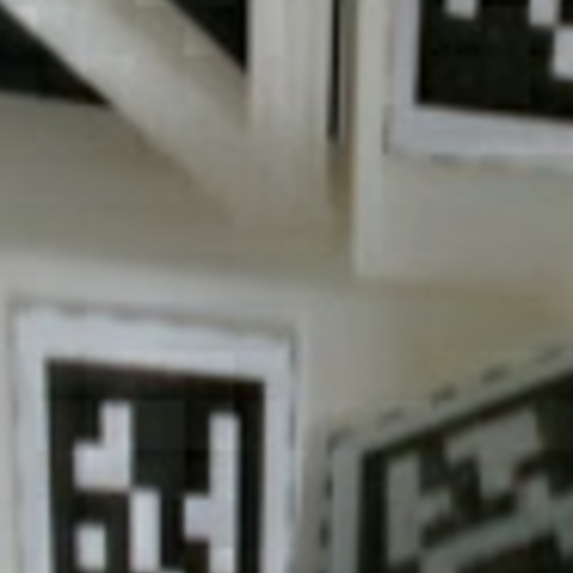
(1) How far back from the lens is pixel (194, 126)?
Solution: About 9.9cm
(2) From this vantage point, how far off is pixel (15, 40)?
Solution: About 19.4cm
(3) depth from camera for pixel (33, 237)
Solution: About 9.7cm
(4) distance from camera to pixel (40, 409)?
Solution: About 9.8cm
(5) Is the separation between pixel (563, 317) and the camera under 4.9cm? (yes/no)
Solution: No
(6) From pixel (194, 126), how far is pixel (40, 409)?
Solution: About 2.1cm
